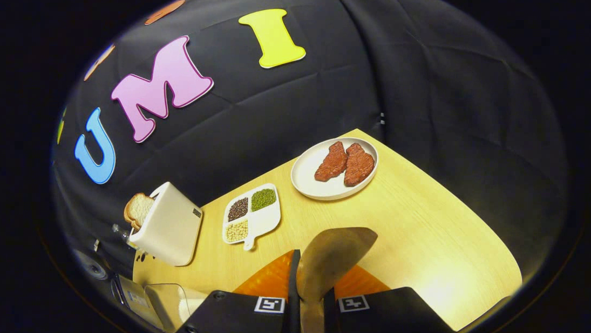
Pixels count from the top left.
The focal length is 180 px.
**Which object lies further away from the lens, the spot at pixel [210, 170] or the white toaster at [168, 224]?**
The spot at pixel [210, 170]

